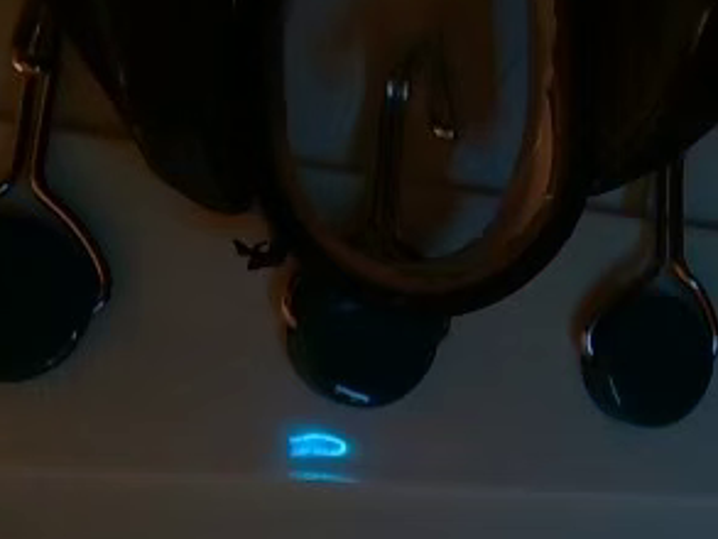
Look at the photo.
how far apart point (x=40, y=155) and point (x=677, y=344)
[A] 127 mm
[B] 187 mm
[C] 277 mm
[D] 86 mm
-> D
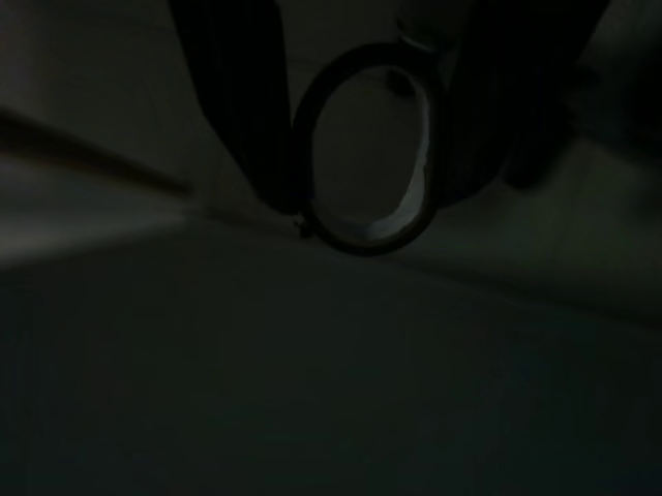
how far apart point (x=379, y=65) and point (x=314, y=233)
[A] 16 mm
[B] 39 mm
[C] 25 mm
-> B
